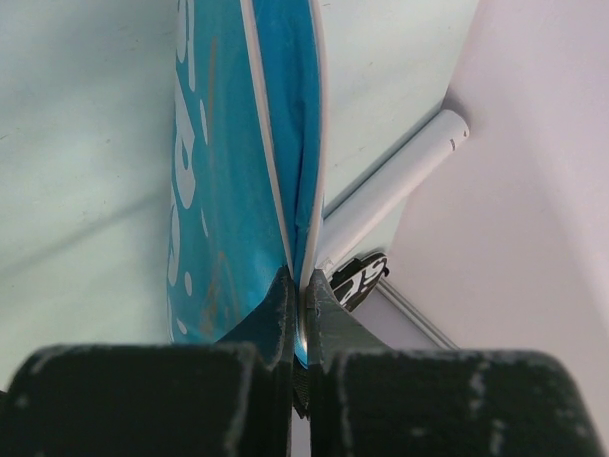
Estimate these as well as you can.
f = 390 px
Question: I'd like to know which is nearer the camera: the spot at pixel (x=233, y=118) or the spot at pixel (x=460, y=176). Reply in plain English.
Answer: The nearer to the camera, of the spot at pixel (x=233, y=118) and the spot at pixel (x=460, y=176), is the spot at pixel (x=233, y=118).

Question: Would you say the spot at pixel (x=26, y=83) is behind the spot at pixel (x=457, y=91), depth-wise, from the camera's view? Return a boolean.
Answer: False

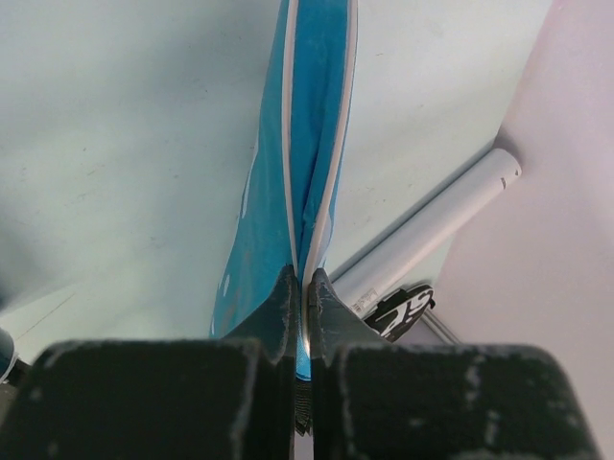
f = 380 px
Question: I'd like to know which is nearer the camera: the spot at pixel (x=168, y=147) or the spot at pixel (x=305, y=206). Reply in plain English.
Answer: The nearer to the camera, of the spot at pixel (x=168, y=147) and the spot at pixel (x=305, y=206), is the spot at pixel (x=305, y=206).

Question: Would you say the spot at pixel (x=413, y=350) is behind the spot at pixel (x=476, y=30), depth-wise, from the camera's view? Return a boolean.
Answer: False

